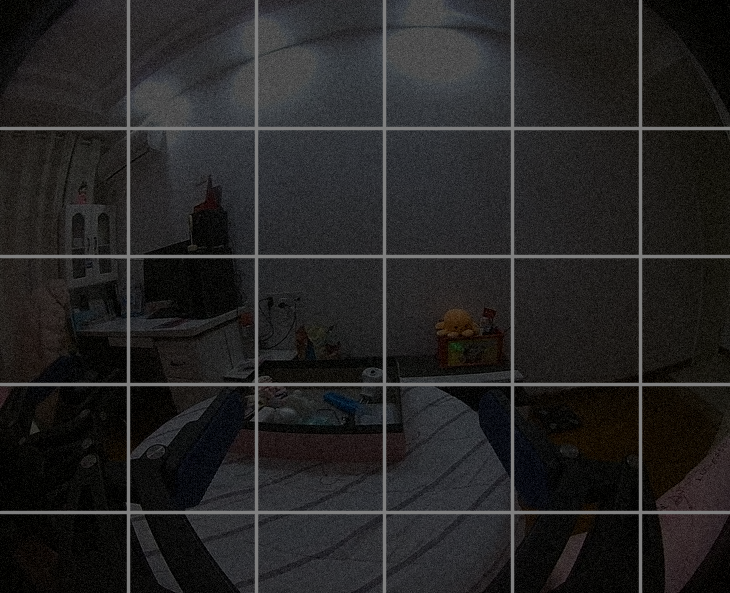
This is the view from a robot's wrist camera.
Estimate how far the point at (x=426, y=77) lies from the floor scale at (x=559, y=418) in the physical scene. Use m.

2.2 metres

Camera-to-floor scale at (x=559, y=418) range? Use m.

1.3 metres

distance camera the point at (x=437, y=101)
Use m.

1.3 metres

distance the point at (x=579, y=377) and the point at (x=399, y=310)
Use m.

1.3 metres

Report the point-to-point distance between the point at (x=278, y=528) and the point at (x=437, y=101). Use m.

1.9 metres

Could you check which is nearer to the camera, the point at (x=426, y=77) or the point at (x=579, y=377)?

the point at (x=426, y=77)

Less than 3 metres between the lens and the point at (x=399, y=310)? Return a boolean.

true

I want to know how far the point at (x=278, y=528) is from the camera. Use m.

0.2 metres

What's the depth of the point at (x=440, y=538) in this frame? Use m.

0.2 metres

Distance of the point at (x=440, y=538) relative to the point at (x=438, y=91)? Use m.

1.9 metres

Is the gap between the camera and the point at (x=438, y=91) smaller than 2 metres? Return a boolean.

true

